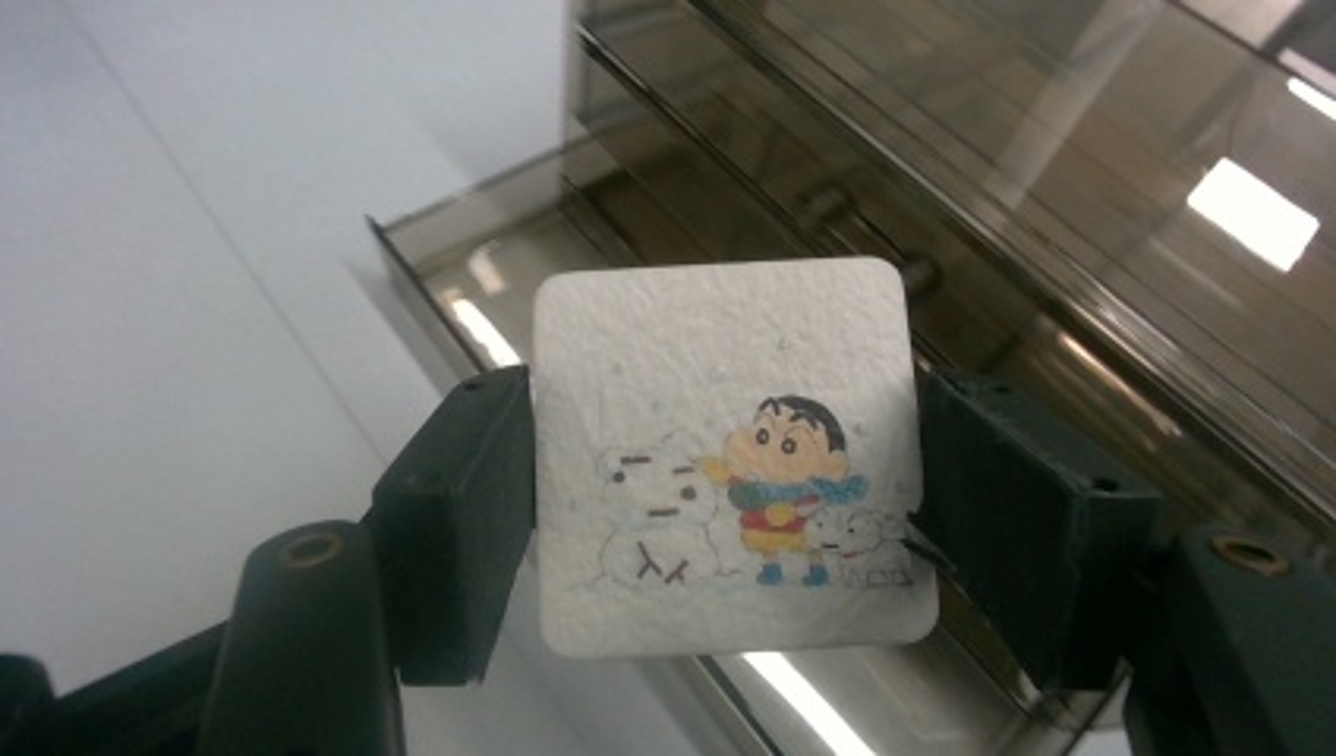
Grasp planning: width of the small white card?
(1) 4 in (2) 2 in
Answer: 2
